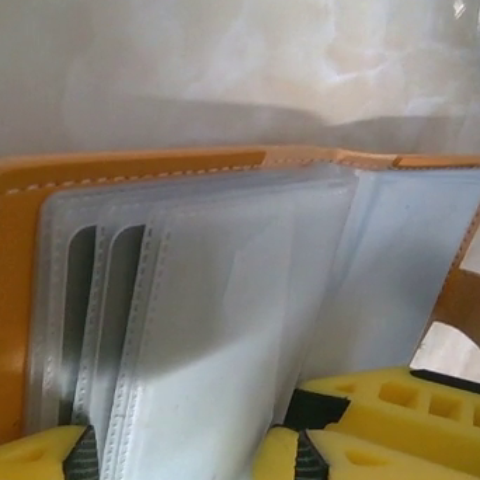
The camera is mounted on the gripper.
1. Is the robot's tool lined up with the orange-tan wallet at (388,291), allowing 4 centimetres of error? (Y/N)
N
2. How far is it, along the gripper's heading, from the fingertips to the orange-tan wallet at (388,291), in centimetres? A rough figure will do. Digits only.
7
